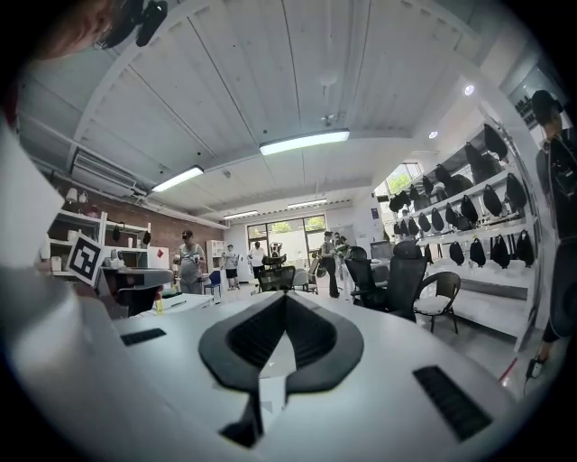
Could you work out the distance between the spot at (273, 214) and the spot at (300, 232)?
A. 1.18 m
B. 1.97 m
Answer: A. 1.18 m
Taking depth into account, what's the distance between the spot at (404, 174) and the spot at (362, 196)?
A. 3.50 m
B. 2.31 m
C. 8.07 m
D. 5.32 m
Answer: A. 3.50 m
Tell me the distance from the camera to the spot at (273, 214).
A. 3.48 m
B. 4.91 m
C. 2.47 m
D. 6.91 m
Answer: B. 4.91 m
Which lies at the greater depth: the spot at (362, 196) or the spot at (404, 174)?
A. the spot at (362, 196)
B. the spot at (404, 174)
Answer: B. the spot at (404, 174)
Could you figure out which of the spot at (372, 185) and the spot at (351, 208) is farther away?
A. the spot at (351, 208)
B. the spot at (372, 185)
Answer: A. the spot at (351, 208)
